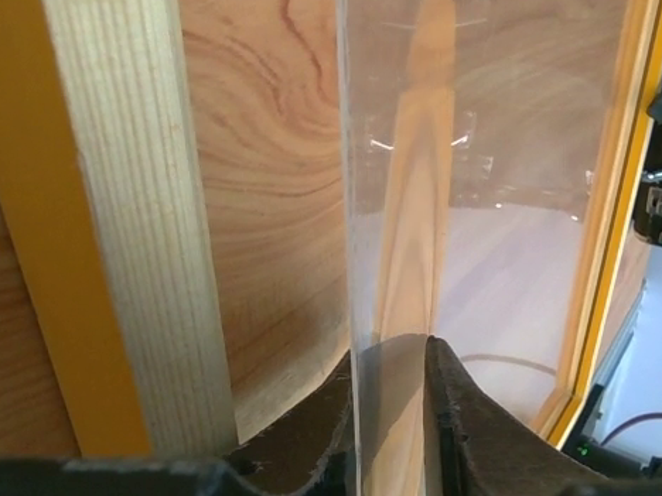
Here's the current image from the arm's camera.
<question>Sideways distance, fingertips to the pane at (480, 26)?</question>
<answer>From here, 2.2 centimeters right.</answer>
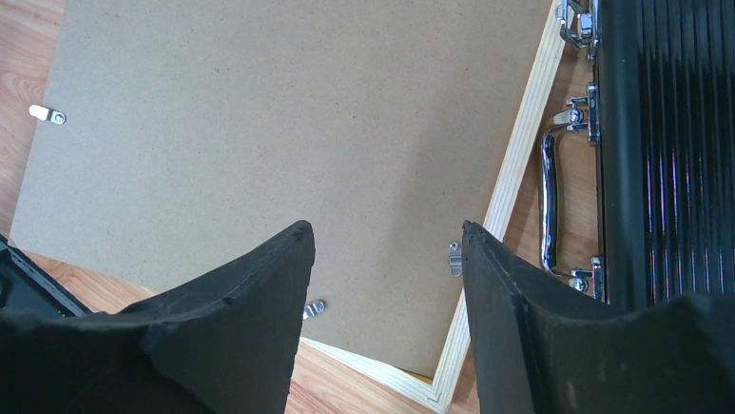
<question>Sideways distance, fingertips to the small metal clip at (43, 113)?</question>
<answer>From here, 24.6 centimeters left.</answer>
